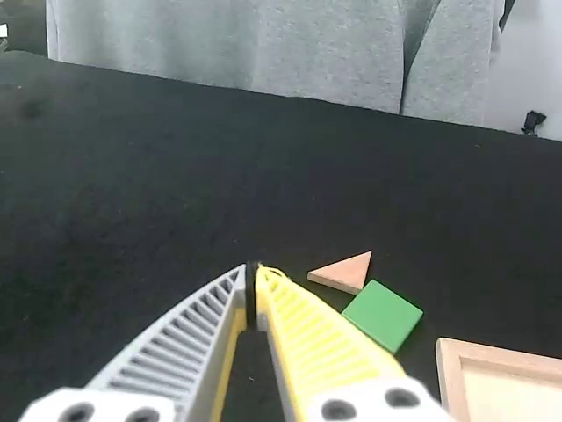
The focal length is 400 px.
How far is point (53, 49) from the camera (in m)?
0.49
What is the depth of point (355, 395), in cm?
7.2
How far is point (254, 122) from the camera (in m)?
0.38
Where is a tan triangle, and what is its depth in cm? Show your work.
Pixel: (345, 272)
Opposite edges: (338, 262), (348, 293)
Span in the image = sqrt((348 - 338)^2 + (293 - 262)^2) = 33 px
Physical span: about 2.0 cm
Distance from the camera = focal length * physical span / span in the image = 400 * 2.0 / 33 = 24.2 cm
